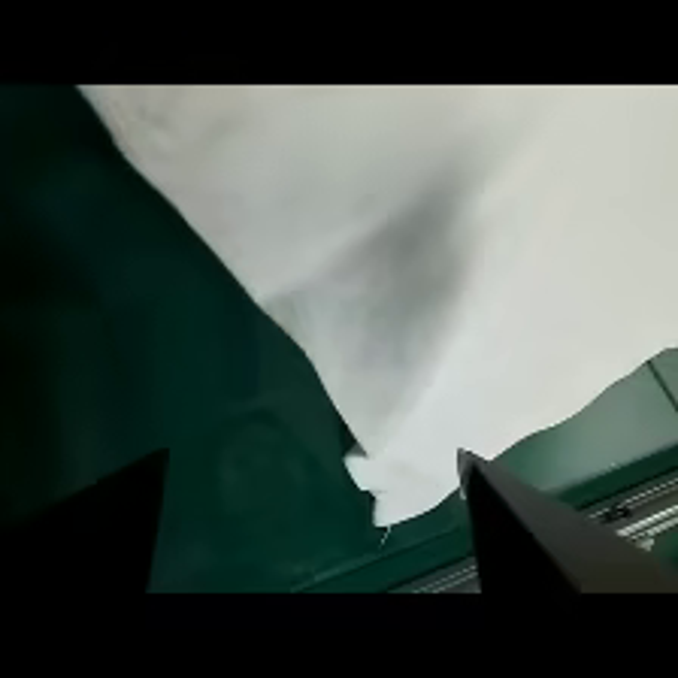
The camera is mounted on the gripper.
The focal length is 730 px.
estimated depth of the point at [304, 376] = 0.239 m
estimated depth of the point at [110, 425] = 0.217 m
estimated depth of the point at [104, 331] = 0.195 m
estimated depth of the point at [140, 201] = 0.177 m
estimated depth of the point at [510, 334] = 0.268 m
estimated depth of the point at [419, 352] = 0.250 m
